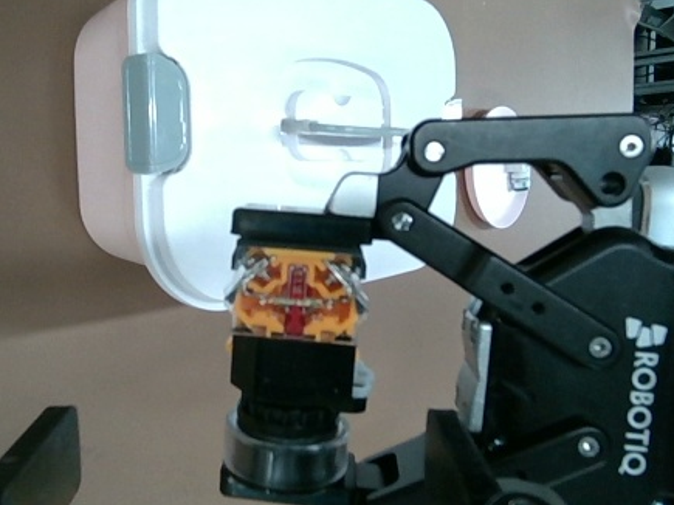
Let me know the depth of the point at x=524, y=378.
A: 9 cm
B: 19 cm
B: 19 cm
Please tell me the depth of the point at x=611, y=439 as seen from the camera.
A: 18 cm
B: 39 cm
A: 18 cm
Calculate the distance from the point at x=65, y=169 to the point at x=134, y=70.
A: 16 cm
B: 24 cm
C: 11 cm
A: 16 cm
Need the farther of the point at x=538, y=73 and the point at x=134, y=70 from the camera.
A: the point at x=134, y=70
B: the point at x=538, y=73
B: the point at x=538, y=73
